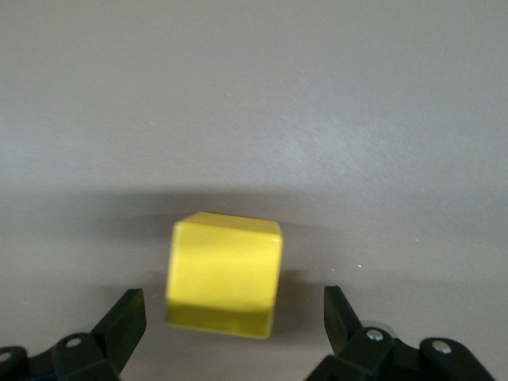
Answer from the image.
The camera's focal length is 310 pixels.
L/R offset from the jaws to the block ... left: 0.4 centimetres
required vertical end effector shift to the block, wrist frame ... up: 3.1 centimetres
